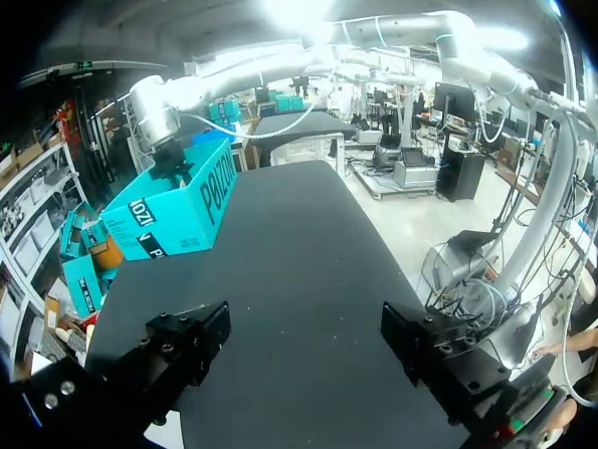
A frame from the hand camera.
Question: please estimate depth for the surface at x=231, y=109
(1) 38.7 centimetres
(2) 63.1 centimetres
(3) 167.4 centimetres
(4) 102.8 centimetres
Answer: 3

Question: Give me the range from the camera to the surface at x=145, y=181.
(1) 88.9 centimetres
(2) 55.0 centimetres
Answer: 2

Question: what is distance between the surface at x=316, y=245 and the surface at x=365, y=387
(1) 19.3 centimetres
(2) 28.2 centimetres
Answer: 2

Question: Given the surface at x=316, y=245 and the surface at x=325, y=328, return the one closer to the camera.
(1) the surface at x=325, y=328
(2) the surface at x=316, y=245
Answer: 1

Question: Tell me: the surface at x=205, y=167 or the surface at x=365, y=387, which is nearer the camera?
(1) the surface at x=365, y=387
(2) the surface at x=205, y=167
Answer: 1

